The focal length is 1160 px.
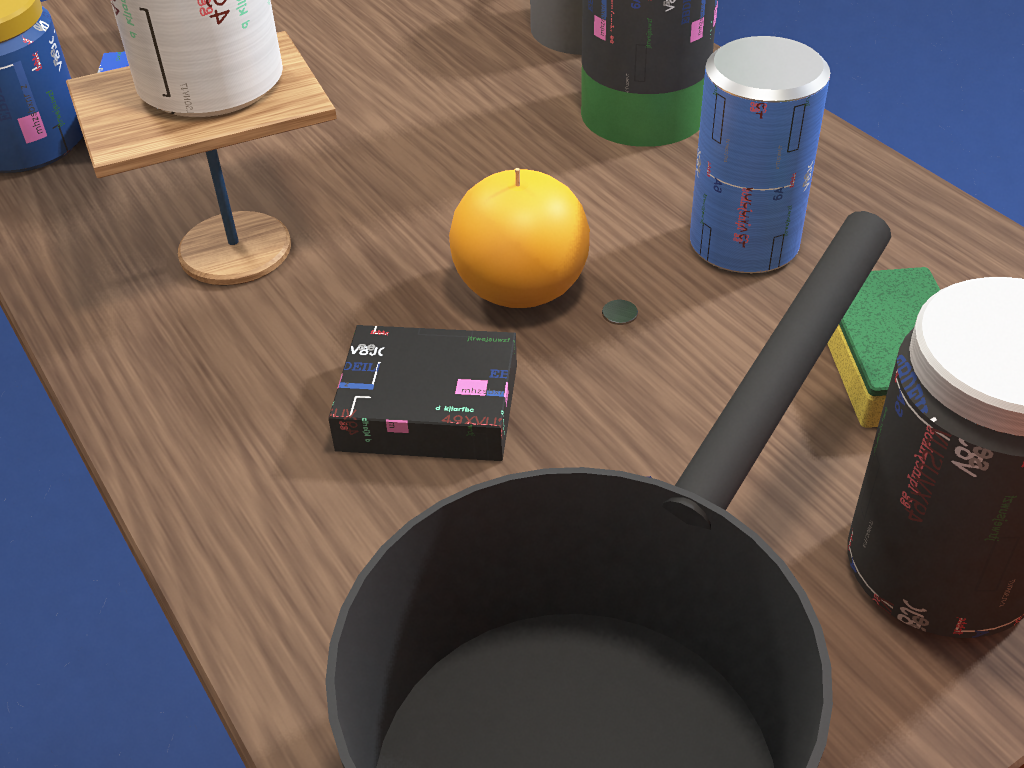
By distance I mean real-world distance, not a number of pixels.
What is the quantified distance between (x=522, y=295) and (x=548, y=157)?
0.18 meters

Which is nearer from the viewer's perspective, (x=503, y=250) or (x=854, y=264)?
(x=854, y=264)

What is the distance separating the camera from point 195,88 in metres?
0.60

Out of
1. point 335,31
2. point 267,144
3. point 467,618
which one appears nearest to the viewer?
point 467,618

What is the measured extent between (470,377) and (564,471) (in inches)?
5.94

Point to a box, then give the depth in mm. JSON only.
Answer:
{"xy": [425, 393], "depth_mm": 587}

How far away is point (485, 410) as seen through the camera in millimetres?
577

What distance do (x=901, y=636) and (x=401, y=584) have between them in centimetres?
22.2

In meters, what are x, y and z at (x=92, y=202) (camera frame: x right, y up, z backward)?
(-0.275, 0.119, -0.762)

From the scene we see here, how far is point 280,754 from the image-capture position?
475 mm

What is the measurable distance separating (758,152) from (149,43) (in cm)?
32.2

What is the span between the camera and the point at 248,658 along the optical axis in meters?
0.51

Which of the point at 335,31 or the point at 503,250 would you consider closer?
the point at 503,250

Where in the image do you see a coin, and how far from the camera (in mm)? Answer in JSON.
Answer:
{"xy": [619, 312], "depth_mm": 664}

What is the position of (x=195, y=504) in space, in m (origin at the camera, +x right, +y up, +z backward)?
(-0.156, -0.059, -0.573)

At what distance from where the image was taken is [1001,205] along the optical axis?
7.596 ft

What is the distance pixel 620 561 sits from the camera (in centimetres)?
48.6

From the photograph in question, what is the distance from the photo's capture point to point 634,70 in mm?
751

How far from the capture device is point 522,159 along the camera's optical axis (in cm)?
78.3
